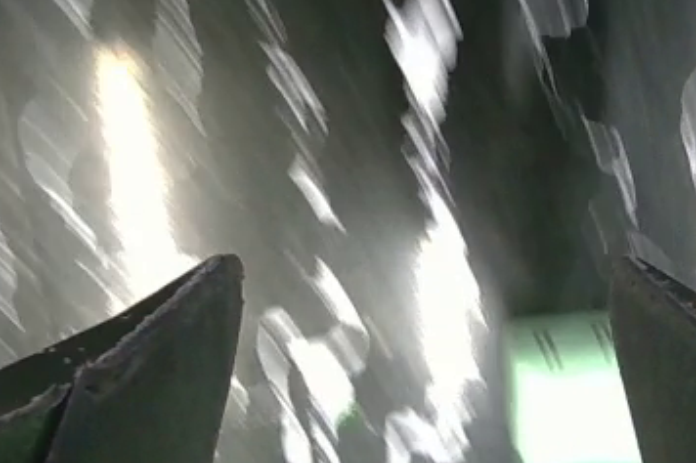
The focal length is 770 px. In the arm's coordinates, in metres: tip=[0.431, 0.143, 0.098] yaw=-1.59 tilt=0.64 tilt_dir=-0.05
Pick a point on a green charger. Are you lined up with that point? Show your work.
Green charger: at (573, 436)
Where the gripper would land if lowered vertically: (420, 179)
Gap right in the picture ~ 0.043 m
Gap up in the picture ~ -0.073 m
Picture right, in the arm's axes = (cos(yaw), sin(yaw)) = (cos(-1.59), sin(-1.59)) = (-0.019, -1.000)
Picture up, in the arm's axes = (-sin(yaw), cos(yaw)) = (1.000, -0.019)
Move = gap right * picture right + gap up * picture up = 0.043 * (-0.019, -1.000) + (-0.073) * (1.000, -0.019) = (-0.074, -0.042) m
New position = tip + move = (0.431, 0.143) + (-0.074, -0.042) = (0.357, 0.101) m
Distance to move = sqrt((-0.074)**2 + (-0.042)**2) = 0.085 m
Lined up (within 0.02 m)? 0.085 >= 0.02, so no
